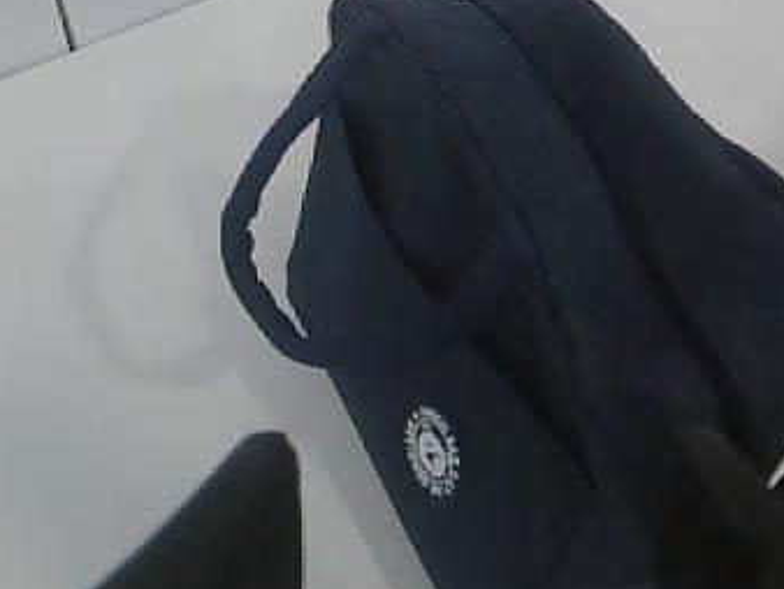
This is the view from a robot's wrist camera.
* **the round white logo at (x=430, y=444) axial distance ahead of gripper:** 0.258 meters
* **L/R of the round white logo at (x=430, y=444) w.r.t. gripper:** left
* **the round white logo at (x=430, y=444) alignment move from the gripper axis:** left 0.015 meters and down 0.157 meters
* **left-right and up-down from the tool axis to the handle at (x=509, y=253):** right 0.011 meters and down 0.063 meters
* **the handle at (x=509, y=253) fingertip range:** 0.224 meters
